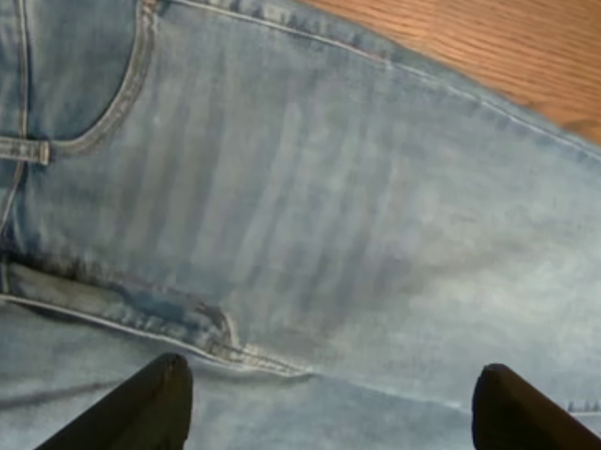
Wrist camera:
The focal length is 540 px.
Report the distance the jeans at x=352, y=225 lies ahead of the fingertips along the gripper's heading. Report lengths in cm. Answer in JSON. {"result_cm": 23.9}
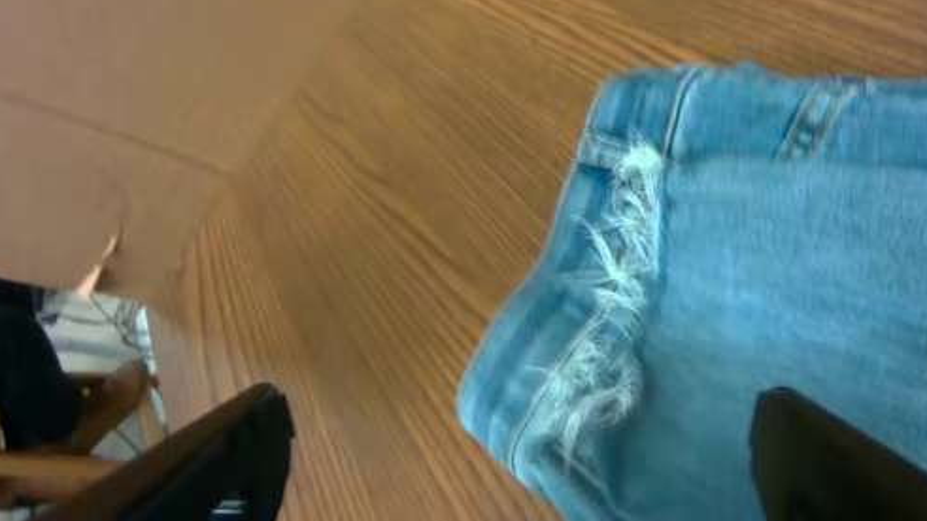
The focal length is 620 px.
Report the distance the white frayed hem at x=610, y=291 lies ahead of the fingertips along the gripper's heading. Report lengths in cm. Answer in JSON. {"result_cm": 13.1}
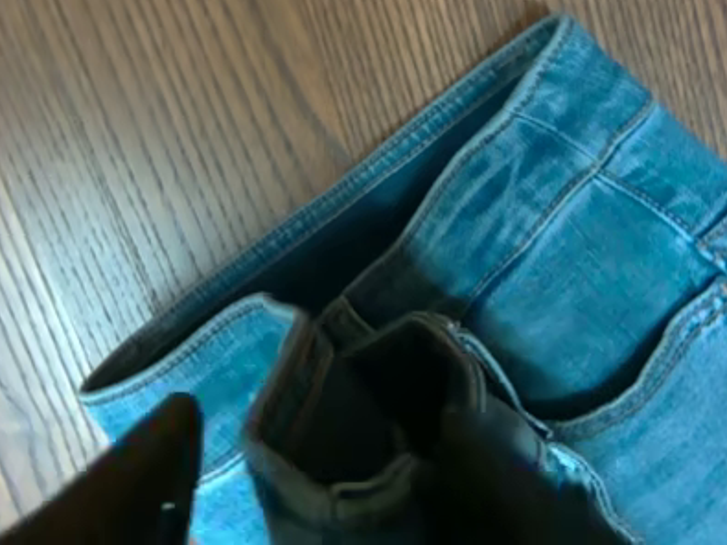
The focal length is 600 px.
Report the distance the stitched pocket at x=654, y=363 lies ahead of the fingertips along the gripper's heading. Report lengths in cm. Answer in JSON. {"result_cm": 9.2}
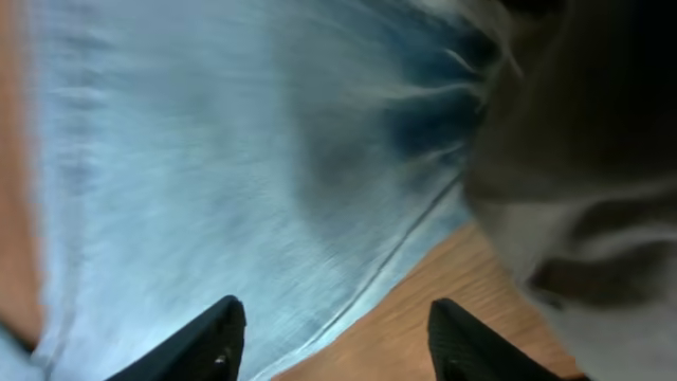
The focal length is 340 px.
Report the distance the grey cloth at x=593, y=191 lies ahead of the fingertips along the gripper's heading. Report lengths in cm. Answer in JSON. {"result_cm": 0.7}
